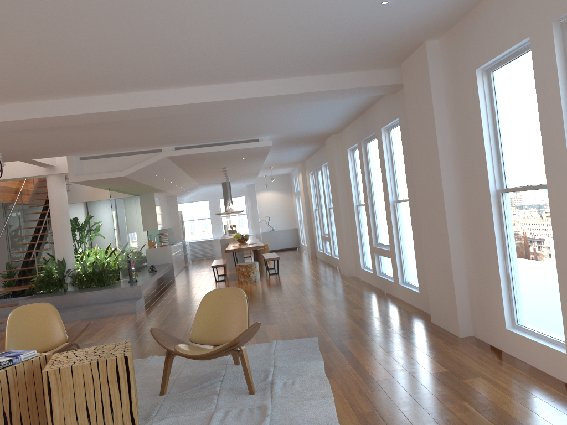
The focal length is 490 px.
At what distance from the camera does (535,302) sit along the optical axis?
12.1ft

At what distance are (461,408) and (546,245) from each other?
4.25 feet

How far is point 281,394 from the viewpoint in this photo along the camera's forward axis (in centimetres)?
368

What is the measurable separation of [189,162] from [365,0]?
6.42 metres

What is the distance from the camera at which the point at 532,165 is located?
3.59m

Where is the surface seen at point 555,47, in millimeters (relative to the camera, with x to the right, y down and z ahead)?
(1673, -1015, 3024)

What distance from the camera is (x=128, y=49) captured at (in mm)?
3917

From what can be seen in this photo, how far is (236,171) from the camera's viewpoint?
41.0ft

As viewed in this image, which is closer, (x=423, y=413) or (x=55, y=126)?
(x=423, y=413)

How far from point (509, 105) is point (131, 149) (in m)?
6.20

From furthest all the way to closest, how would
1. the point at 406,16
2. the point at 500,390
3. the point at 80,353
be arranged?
the point at 406,16 > the point at 80,353 > the point at 500,390

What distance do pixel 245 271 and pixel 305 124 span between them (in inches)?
139

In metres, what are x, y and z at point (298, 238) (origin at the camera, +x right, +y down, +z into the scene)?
(0.52, 0.92, 17.50)

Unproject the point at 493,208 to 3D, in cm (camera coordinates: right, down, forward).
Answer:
(171, -3, 400)

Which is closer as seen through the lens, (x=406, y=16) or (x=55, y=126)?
(x=406, y=16)

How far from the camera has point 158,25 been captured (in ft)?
11.5

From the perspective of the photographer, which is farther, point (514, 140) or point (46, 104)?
point (46, 104)

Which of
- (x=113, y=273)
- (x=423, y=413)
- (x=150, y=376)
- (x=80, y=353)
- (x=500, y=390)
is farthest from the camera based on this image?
(x=113, y=273)

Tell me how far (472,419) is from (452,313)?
6.12 feet

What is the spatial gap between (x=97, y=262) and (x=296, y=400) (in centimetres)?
742

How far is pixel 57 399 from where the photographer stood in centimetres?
320

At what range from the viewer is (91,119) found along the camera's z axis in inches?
214

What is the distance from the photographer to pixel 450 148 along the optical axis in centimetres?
461
